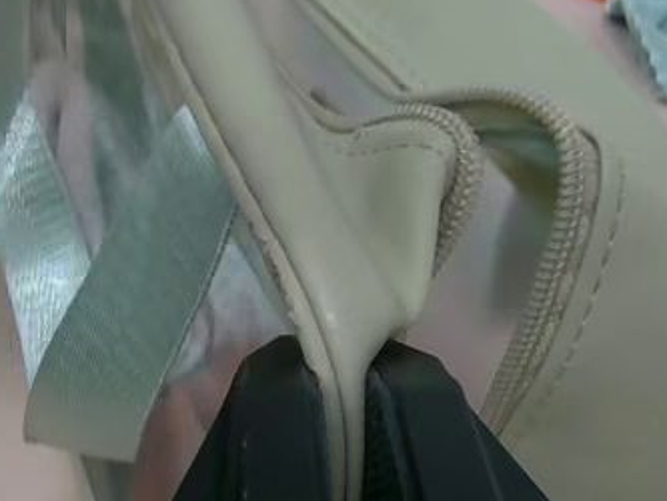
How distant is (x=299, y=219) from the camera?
9.1cm

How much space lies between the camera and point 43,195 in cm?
18.4

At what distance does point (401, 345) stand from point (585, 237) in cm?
2.7

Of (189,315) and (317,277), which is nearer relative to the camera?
(317,277)

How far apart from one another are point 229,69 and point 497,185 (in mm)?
38

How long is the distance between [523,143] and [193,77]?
0.044 meters

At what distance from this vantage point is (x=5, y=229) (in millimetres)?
190

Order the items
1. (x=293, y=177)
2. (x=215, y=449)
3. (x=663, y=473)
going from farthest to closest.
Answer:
(x=663, y=473) → (x=293, y=177) → (x=215, y=449)

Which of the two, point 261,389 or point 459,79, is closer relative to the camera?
point 261,389

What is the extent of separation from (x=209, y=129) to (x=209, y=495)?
4.8 centimetres

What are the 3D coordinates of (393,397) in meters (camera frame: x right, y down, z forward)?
(0.006, 0.014, 0.078)

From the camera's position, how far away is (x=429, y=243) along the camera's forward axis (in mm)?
95

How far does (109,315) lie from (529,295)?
61 mm

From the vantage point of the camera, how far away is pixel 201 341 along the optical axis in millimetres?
121

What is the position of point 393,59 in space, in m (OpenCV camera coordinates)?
(0.009, -0.030, 0.126)

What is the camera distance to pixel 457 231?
9.8 cm

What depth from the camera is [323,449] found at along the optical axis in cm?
7.1

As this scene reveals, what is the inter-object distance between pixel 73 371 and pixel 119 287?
0.068 ft

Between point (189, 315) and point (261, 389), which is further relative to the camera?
point (189, 315)

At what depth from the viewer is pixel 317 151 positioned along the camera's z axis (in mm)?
103

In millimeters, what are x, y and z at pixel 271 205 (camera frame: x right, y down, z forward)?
(-7, -5, 92)

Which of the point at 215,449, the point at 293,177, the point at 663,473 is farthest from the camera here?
the point at 663,473

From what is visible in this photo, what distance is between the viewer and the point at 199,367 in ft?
0.412
